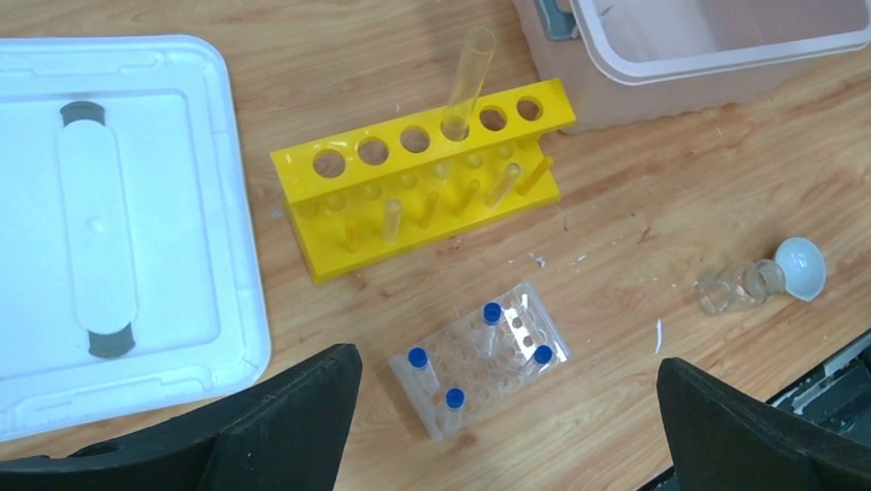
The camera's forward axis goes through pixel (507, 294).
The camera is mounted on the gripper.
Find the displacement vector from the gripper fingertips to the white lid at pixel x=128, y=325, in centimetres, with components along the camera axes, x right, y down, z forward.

(-28.4, 0.4, 23.6)

